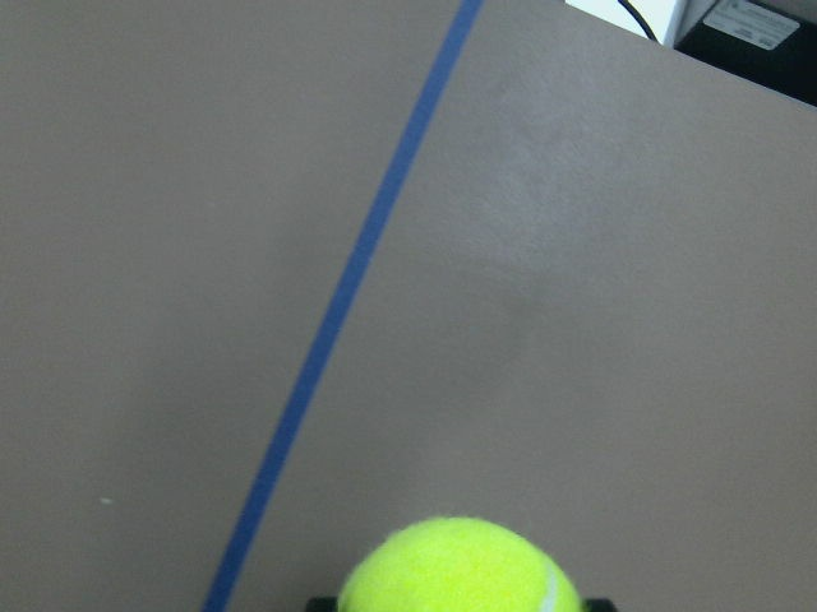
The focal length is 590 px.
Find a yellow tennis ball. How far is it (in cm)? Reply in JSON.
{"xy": [457, 564], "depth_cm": 13.7}
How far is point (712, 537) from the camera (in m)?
0.29
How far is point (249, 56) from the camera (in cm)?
30.8
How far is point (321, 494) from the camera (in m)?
0.28
